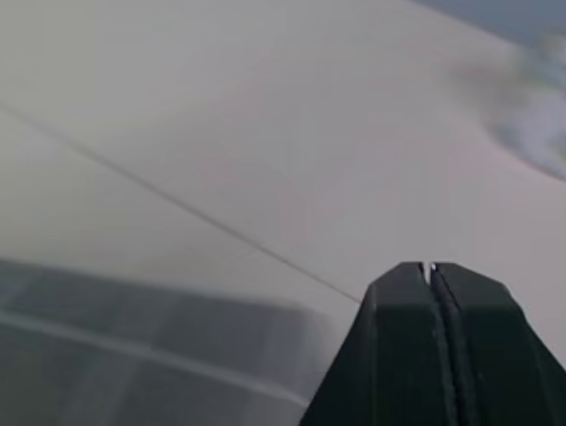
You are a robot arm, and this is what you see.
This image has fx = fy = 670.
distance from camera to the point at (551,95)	371 millimetres
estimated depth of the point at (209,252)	269 millimetres
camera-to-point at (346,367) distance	72 millimetres
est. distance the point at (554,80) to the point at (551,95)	9 millimetres
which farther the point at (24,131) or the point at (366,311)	the point at (24,131)
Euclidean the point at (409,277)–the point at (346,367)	18 millimetres
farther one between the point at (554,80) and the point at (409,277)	the point at (554,80)
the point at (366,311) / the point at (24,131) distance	277 millimetres
